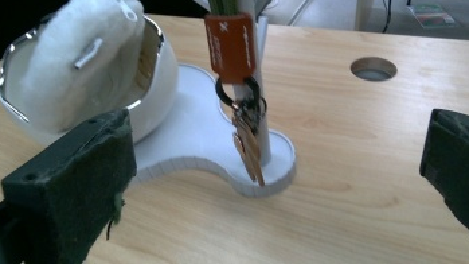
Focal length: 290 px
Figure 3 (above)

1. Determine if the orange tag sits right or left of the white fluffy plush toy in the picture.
Right.
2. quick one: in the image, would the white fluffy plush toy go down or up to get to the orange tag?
Up.
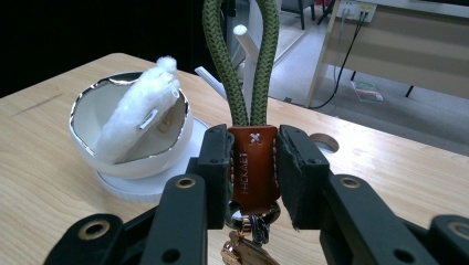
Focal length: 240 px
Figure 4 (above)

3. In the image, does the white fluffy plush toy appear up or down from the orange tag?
Up.
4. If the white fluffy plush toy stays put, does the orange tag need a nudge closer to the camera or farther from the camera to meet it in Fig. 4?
Farther.
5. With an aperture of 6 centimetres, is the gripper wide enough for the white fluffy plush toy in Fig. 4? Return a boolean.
True
